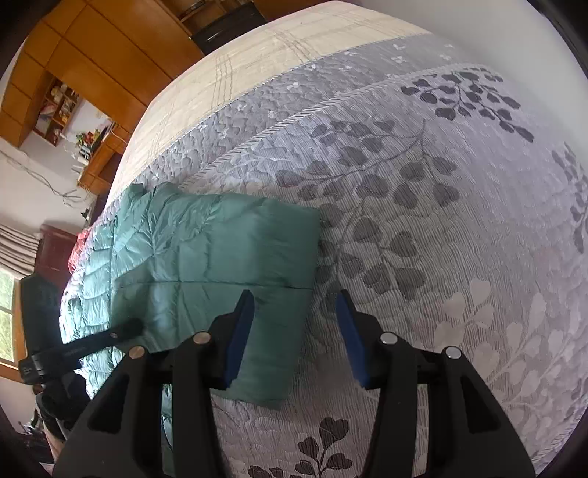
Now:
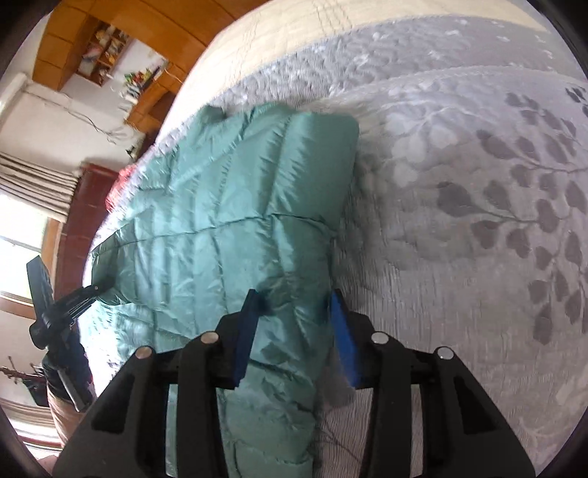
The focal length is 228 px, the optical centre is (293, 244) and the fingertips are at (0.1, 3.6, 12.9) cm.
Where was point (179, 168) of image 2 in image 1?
[117, 233]
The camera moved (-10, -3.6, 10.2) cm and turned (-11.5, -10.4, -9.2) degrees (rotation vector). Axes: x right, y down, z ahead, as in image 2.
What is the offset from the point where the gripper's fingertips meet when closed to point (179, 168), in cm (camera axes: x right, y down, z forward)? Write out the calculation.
Match in image 1: (117, 233)
Lens distortion: too large to triangulate
Estimated depth: about 26.9 cm
Right of the camera: about -15.5 cm
Down from the camera: about -10.3 cm
Offset = (right, down, depth) - fingertips = (-15.5, -10.3, 26.9) - (0.1, 3.6, 12.9) = (-15.6, -13.9, 14.0) cm
Between the fingers? no
